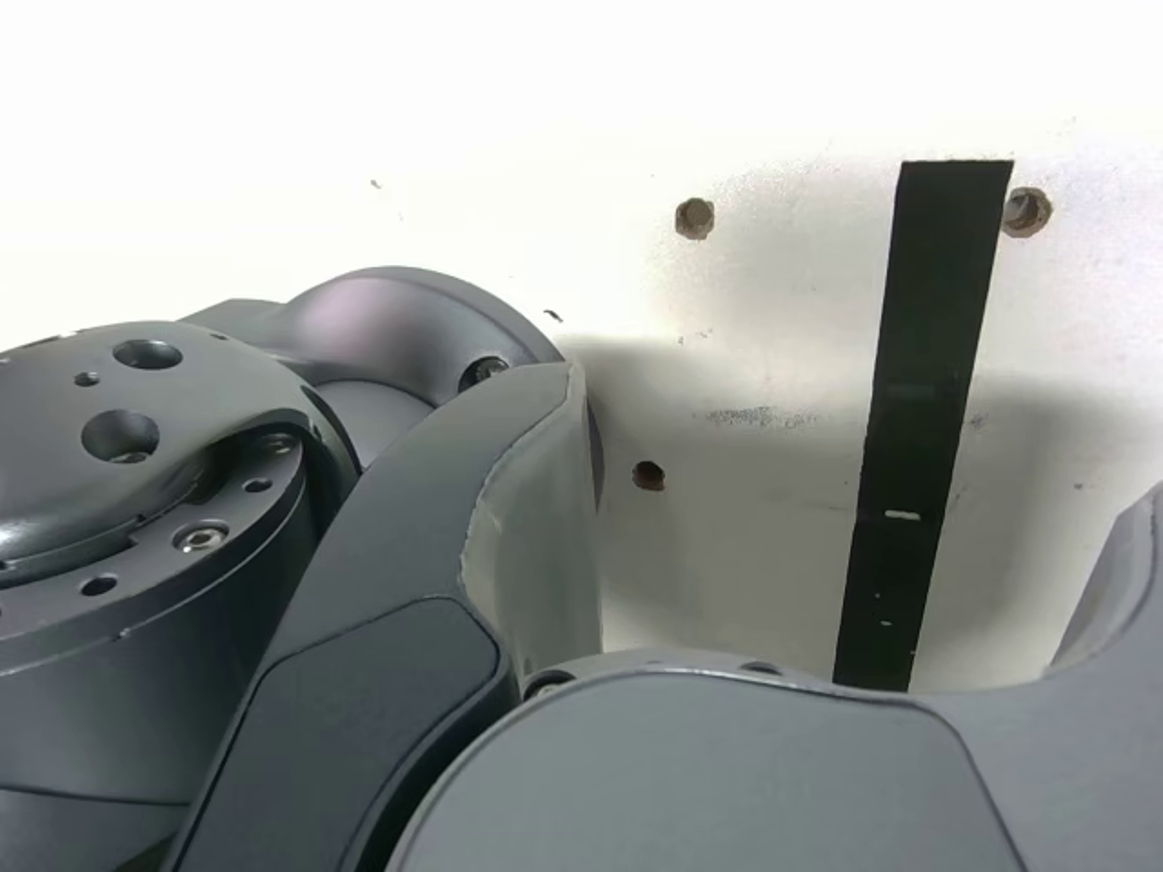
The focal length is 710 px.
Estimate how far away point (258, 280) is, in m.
0.192
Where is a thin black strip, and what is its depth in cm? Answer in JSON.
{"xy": [947, 218], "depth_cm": 14.1}
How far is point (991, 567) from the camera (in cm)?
17.2
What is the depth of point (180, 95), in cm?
17.4
